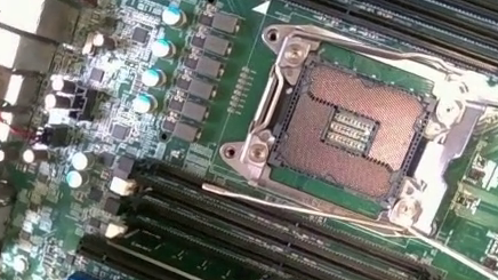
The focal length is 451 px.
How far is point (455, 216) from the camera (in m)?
0.199
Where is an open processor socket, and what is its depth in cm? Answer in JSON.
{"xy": [351, 122], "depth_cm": 20.0}
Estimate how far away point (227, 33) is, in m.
0.199
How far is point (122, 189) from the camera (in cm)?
19.8
